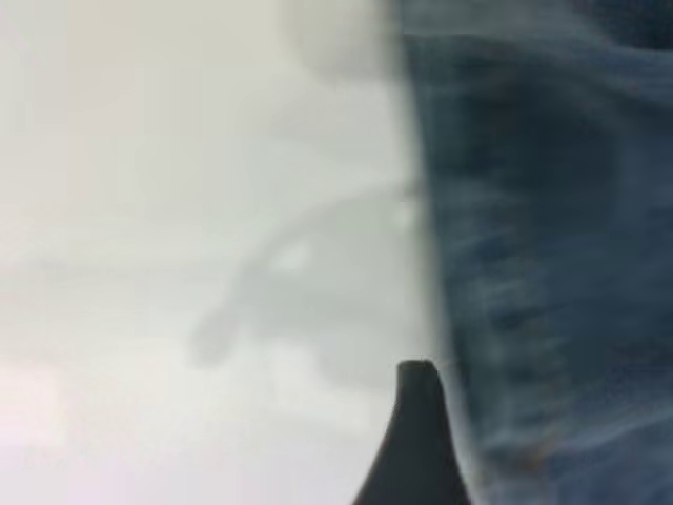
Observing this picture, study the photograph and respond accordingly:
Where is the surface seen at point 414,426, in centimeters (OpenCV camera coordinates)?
(1.1, 2.6, 10.0)

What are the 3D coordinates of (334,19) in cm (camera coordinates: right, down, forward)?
(-0.4, -9.7, 26.0)

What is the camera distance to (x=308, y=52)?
26.2cm

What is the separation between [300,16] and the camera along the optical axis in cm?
26.2

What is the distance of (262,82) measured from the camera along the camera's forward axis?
266 mm

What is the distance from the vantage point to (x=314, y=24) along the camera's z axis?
26.1 centimetres

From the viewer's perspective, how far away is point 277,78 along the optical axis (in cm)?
26.5

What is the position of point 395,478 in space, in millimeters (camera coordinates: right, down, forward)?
(7, 29, 86)

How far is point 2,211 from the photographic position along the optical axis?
295mm

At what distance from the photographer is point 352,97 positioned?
0.855ft

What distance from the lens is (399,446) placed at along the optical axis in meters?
0.094

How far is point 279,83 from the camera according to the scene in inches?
10.44
